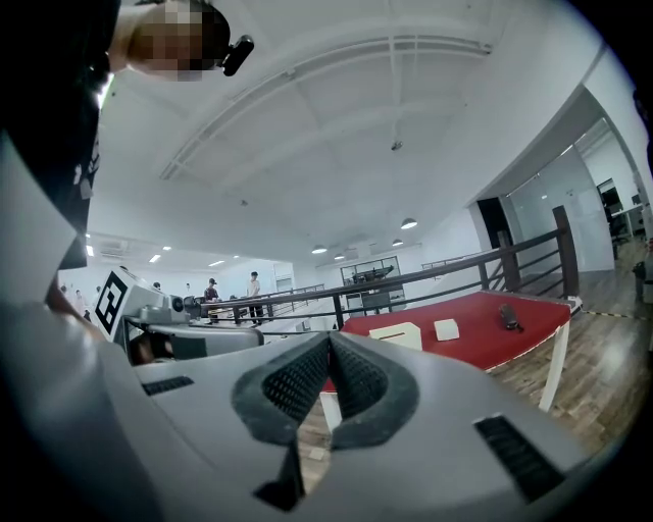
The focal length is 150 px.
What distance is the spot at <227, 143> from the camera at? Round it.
roughly 7ft

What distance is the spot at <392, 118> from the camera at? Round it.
roughly 7ft

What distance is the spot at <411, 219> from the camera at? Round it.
roughly 14ft

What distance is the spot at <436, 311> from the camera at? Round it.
roughly 3ft

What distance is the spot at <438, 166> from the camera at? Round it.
roughly 11ft

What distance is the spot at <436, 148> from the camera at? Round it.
roughly 9ft

